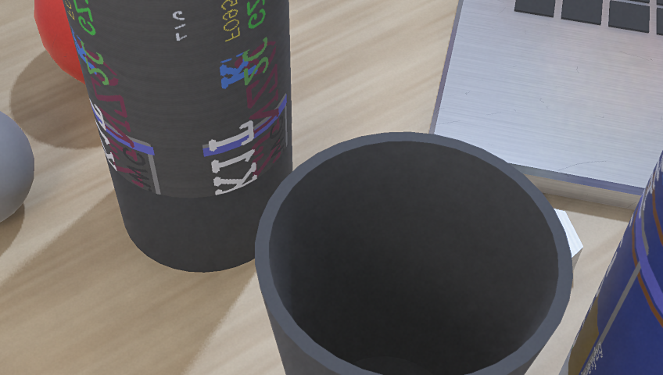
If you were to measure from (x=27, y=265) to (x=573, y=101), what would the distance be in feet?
0.665

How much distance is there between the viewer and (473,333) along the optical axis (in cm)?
24.1

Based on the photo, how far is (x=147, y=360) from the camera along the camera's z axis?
27.4 centimetres

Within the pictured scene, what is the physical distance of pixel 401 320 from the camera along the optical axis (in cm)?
25.8

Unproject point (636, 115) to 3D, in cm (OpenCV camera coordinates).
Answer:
(11.2, -2.7, 32.7)

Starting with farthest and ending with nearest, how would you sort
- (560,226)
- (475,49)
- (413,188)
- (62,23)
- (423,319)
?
(475,49)
(62,23)
(423,319)
(413,188)
(560,226)

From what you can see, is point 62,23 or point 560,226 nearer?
point 560,226

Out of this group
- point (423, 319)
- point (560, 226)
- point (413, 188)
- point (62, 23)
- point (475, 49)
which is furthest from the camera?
point (475, 49)

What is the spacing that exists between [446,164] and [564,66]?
150 mm

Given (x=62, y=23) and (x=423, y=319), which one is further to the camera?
(x=62, y=23)

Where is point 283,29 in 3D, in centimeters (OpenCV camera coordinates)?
(-1.3, -4.3, 24.0)

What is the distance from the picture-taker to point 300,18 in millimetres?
376

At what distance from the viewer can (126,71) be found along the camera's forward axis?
0.741 feet

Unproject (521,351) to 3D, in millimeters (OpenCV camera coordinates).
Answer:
(38, 32, 176)

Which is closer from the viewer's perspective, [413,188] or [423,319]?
[413,188]

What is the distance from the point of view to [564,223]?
0.961ft

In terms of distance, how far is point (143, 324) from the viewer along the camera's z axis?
0.282m

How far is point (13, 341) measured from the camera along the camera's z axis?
0.277 m

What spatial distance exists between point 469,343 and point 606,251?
0.273 feet

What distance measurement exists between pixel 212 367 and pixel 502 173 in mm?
117

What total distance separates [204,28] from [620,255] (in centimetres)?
11.0

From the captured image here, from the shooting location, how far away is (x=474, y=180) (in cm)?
21.2

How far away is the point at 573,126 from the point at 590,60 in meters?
0.037
